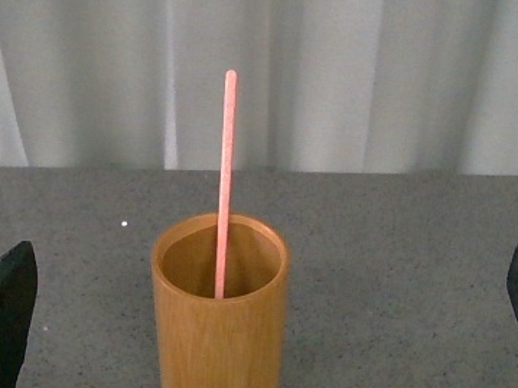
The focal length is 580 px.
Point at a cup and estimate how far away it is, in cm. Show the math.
Position in the image: (218, 342)
Edge pixels: (157, 329), (282, 329)
Size in the image = 282 - 157 = 125 px
Actual size: about 7.3 cm
Depth = focal length * actual size / size in the image = 580 * 7.3 / 125 = 33.9 cm
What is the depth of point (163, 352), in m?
0.348
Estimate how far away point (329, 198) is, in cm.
61.1
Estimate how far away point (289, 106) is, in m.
0.636
